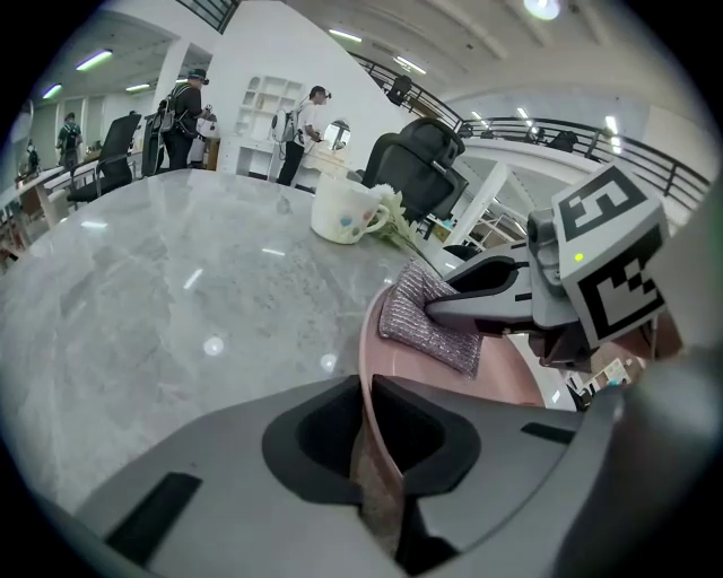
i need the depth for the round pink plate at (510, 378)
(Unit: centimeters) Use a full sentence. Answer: In this image, the depth of the round pink plate at (510, 378) is roughly 16.9 cm.
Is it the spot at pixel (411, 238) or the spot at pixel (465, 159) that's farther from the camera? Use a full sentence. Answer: Depth comparison of the spot at pixel (411, 238) and the spot at pixel (465, 159): the farther is the spot at pixel (465, 159).
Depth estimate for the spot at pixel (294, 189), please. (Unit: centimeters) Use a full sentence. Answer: In this image, the depth of the spot at pixel (294, 189) is roughly 40.7 cm.
